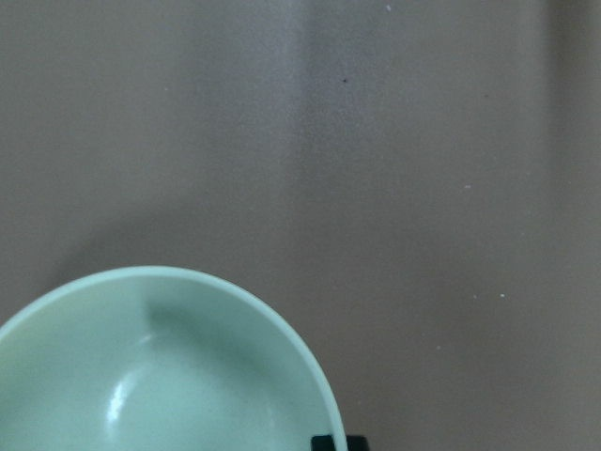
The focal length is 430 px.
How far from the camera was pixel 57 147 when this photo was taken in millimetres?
201

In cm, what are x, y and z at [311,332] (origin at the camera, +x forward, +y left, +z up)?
(19.5, -0.4, -4.9)

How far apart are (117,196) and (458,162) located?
160 mm

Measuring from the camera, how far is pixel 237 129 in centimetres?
20.5

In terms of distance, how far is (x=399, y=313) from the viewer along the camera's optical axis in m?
0.198

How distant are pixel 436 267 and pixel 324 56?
11.3cm

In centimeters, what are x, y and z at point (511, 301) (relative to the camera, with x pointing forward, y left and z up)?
(20.0, -9.6, -3.5)

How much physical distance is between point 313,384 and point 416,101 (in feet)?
0.454

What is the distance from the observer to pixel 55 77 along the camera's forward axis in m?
0.205

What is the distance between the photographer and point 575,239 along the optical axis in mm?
204

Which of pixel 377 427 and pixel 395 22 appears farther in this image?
pixel 395 22

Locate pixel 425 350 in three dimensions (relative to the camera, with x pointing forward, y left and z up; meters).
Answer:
(0.196, -0.056, -0.057)

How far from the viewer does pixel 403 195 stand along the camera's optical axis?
0.668 ft

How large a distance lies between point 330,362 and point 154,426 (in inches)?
3.12

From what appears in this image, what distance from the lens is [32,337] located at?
0.154m

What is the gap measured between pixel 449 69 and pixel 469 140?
0.037 metres

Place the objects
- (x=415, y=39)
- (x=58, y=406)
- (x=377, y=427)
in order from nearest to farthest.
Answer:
(x=58, y=406) < (x=377, y=427) < (x=415, y=39)

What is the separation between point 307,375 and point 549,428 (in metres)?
0.114

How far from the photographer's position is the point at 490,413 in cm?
19.4

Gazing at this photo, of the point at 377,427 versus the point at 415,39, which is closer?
the point at 377,427

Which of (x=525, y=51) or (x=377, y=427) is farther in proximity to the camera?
(x=525, y=51)

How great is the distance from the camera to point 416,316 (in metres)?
0.198

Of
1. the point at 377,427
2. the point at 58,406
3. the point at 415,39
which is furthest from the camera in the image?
the point at 415,39
